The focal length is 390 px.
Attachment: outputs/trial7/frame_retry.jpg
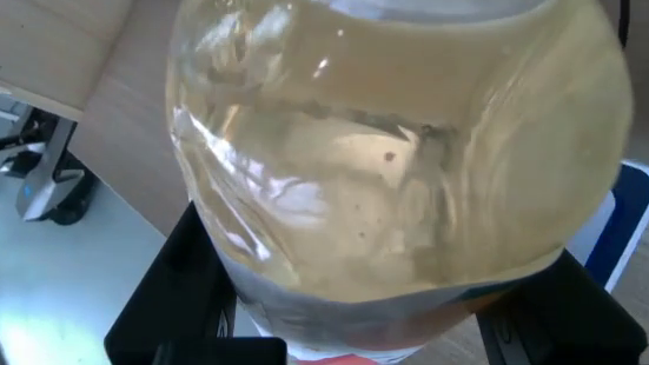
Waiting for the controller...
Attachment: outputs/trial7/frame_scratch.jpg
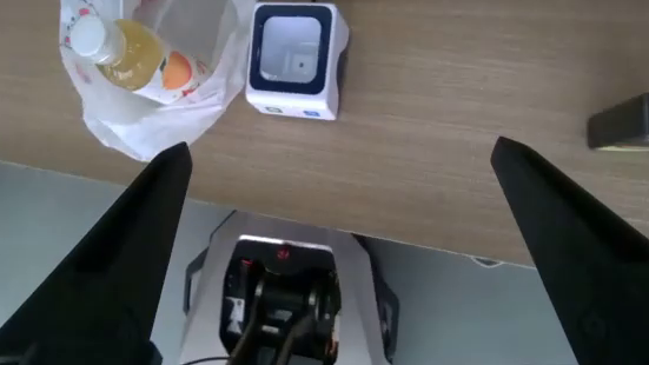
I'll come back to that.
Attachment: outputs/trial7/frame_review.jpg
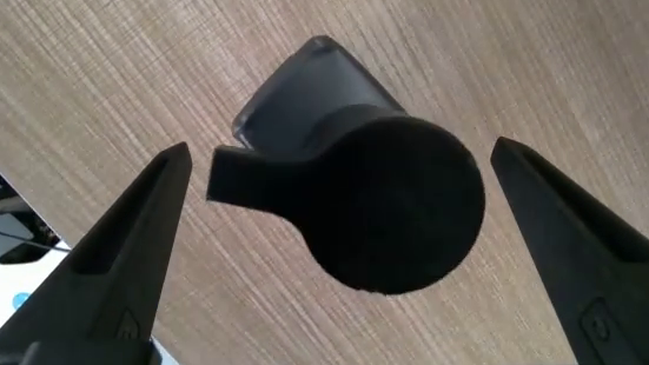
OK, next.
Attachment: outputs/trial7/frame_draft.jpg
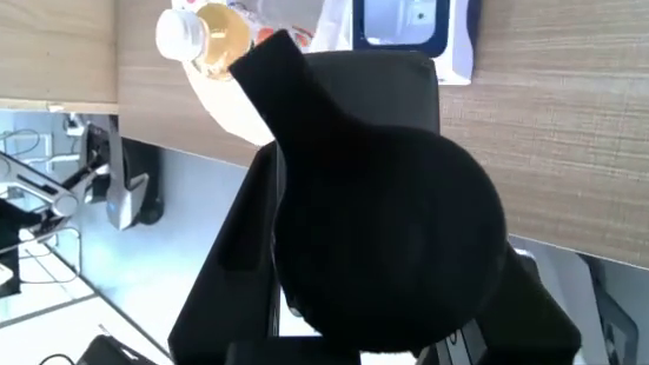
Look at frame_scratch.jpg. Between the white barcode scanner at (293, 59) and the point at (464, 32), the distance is 18.7 centimetres.
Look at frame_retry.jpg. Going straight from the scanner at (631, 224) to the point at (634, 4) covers 17.3 centimetres.
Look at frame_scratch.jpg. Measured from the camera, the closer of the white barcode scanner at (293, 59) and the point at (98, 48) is the point at (98, 48).
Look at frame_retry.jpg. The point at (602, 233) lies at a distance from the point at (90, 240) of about 188.3 centimetres.
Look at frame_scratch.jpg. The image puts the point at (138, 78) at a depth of 36.1 centimetres.
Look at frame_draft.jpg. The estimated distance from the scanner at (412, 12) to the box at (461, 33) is 4.2 centimetres.
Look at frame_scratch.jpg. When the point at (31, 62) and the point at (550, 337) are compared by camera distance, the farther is the point at (550, 337).
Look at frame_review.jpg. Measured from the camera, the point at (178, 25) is 17.3 centimetres away.
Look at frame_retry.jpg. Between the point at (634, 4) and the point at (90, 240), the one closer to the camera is the point at (634, 4).
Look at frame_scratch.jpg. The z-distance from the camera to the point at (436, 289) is 114.9 centimetres.
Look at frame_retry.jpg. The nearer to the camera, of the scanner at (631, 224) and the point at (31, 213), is the scanner at (631, 224).
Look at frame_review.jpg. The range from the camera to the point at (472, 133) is 20.3 centimetres.
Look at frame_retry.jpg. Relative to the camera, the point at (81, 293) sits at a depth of 160.3 centimetres.
